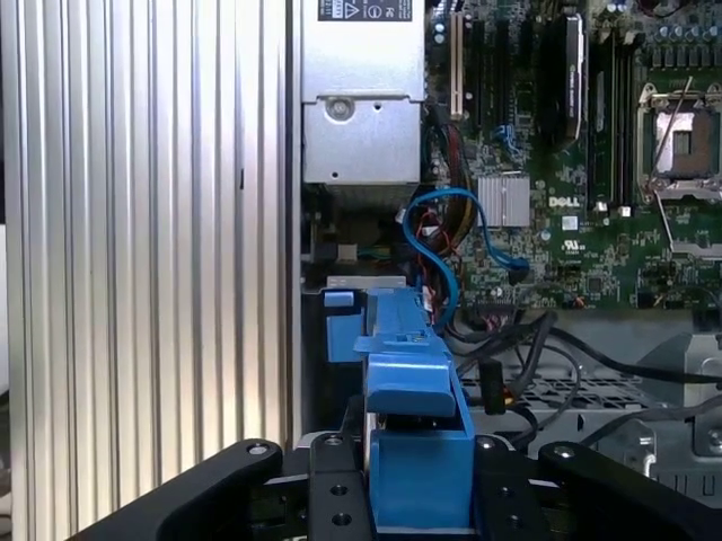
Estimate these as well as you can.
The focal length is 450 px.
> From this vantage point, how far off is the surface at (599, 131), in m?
0.36m
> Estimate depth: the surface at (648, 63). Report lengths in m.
0.38m
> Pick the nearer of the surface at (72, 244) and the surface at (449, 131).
the surface at (449, 131)
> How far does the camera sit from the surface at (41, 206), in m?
0.40m
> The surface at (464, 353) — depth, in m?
0.39m
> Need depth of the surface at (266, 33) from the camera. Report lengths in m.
0.40m
